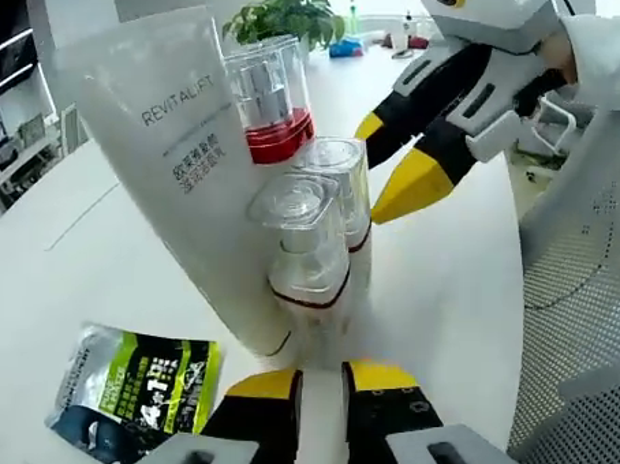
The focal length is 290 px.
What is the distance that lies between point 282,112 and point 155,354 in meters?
0.19

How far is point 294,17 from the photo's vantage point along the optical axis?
2.267ft

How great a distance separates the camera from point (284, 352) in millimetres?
154

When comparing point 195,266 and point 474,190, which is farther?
point 474,190

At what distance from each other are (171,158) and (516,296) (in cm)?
23.1

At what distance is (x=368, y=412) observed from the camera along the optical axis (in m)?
0.06

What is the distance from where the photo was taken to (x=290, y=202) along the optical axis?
0.09 metres

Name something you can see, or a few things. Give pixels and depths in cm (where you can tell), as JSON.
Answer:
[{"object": "potted plant", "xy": [286, 6], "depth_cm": 67.6}, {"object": "white round table", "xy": [33, 258]}, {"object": "tall white Revitalift tube", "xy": [176, 163], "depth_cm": 7.2}]

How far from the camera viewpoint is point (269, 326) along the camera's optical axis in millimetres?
133

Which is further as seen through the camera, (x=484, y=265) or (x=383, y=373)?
(x=484, y=265)

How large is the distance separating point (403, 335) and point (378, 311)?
2.5cm

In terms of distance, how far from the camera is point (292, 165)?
114mm

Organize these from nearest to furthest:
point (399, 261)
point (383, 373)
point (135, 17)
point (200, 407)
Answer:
point (383, 373)
point (200, 407)
point (399, 261)
point (135, 17)

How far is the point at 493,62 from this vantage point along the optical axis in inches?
4.60

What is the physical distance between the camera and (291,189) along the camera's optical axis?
0.10 metres

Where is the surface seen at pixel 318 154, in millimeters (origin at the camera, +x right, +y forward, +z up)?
(4, 115, 31)

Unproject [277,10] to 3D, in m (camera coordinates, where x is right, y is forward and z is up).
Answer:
(-0.098, 0.679, 0.666)

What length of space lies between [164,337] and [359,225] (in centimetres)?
17.3
